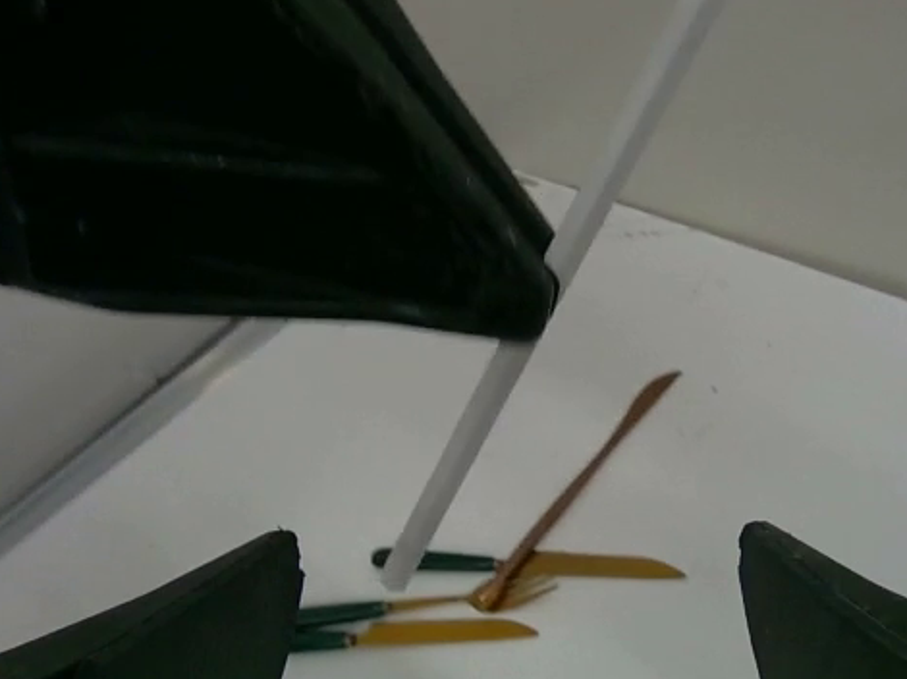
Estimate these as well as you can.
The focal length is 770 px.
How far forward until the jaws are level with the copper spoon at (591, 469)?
225 millimetres.
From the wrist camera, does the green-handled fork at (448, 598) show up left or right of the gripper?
Left.
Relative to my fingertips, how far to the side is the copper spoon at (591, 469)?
Right 36 millimetres.
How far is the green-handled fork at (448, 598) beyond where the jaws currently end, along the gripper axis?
145 millimetres.
